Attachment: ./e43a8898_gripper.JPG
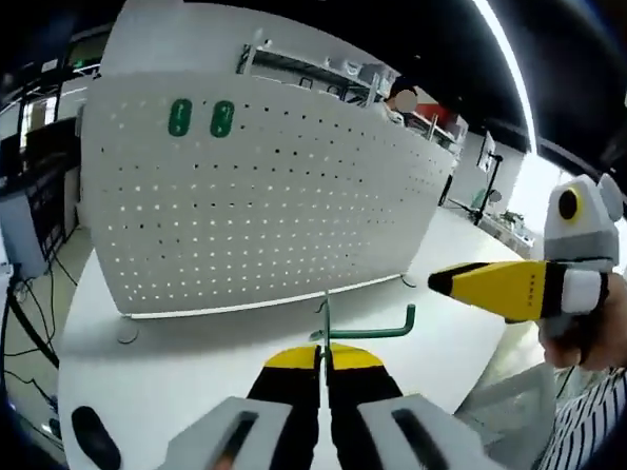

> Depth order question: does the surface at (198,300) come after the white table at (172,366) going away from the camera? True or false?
true
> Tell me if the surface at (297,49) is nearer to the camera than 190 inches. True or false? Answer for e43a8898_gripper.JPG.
true
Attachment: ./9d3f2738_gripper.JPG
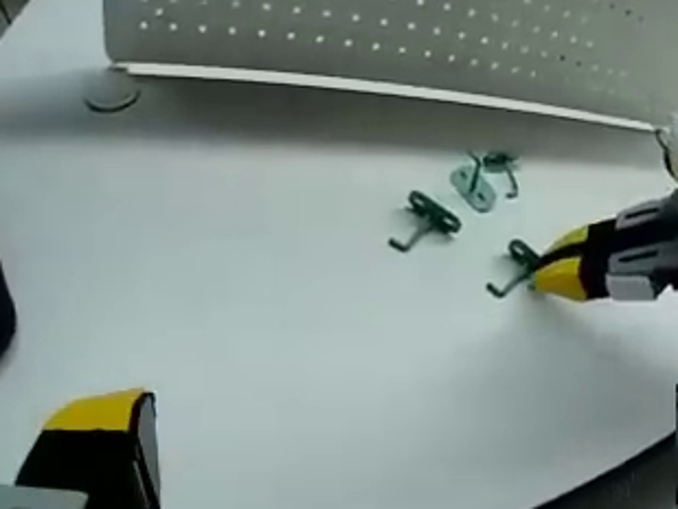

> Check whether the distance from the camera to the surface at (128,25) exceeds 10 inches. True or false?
true
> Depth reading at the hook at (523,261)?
13.0 inches
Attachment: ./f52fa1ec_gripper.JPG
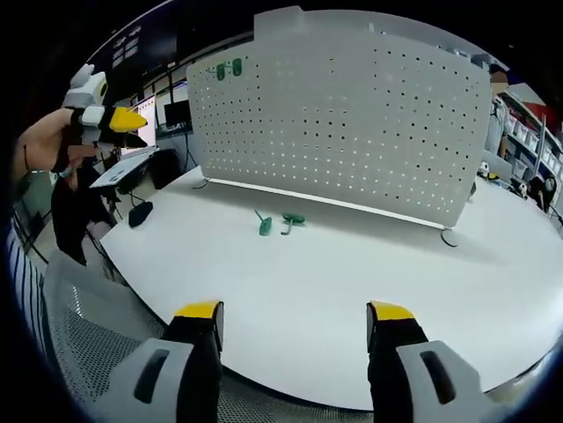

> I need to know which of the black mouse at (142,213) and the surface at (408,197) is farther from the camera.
the black mouse at (142,213)
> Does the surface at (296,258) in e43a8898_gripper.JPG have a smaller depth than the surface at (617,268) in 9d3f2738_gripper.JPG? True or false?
false
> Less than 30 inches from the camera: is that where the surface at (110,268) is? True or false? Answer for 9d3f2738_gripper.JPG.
true
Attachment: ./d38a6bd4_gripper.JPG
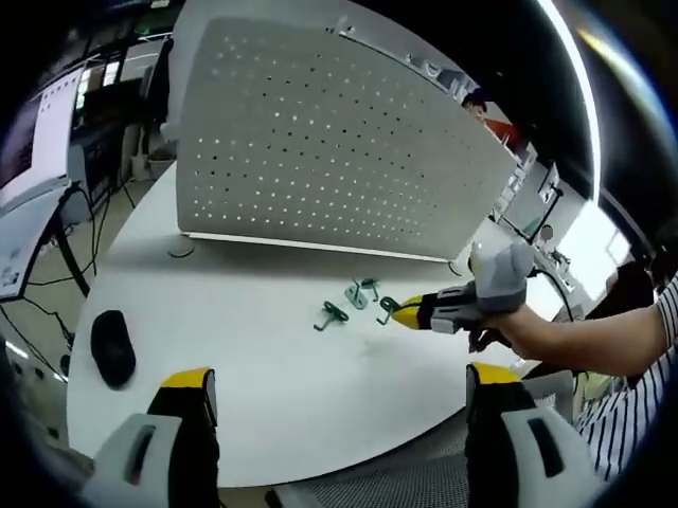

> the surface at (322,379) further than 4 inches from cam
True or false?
true
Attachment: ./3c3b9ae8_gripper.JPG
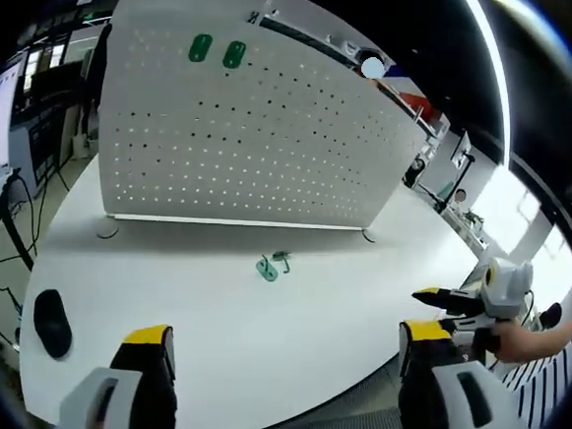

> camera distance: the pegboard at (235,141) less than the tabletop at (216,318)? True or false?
false
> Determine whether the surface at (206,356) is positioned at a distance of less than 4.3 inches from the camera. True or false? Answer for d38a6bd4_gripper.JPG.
false
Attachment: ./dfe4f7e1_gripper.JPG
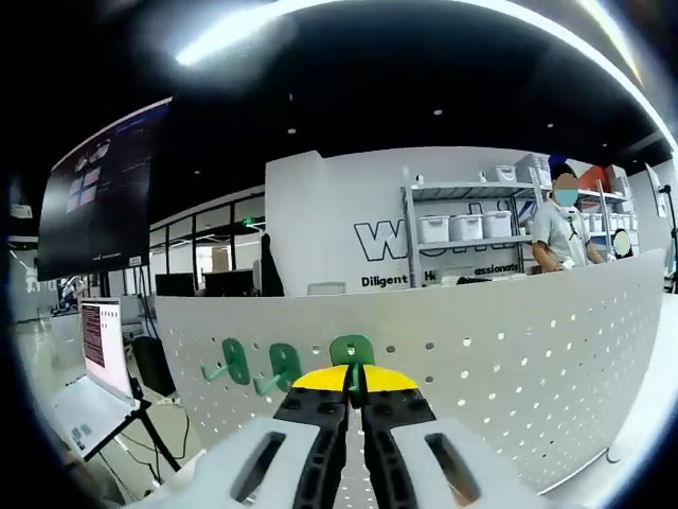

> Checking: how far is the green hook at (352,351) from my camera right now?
4.8 inches
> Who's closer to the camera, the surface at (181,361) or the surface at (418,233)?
the surface at (181,361)
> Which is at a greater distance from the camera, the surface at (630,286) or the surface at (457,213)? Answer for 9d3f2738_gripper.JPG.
the surface at (457,213)
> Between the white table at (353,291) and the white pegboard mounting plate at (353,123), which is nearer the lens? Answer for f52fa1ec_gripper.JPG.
the white table
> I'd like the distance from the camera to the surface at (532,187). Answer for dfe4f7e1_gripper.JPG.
69.8 inches
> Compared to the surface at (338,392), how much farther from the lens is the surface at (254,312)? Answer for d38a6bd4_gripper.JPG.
1.7 inches
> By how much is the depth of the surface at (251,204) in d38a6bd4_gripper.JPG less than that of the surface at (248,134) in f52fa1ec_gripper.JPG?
2.2 inches
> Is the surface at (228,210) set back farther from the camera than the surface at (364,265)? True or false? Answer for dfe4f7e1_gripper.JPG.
true
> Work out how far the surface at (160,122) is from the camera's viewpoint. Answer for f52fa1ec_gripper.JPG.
145.0 inches
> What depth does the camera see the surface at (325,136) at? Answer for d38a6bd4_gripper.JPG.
11.7 inches
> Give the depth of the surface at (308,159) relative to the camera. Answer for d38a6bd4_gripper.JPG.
12.4 inches
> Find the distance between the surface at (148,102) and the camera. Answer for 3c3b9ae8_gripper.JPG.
8.8 inches
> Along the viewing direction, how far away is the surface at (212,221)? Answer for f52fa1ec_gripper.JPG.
14.9 inches
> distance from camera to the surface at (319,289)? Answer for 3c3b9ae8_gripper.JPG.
14.9 inches
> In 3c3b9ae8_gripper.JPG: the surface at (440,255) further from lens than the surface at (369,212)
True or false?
true
